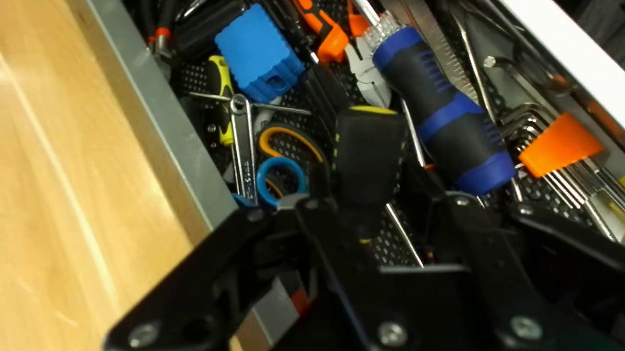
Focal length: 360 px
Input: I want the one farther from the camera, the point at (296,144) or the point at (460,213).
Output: point at (296,144)
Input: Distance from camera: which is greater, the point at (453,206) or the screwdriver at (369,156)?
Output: screwdriver at (369,156)
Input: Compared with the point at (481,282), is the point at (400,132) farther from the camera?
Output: Yes.
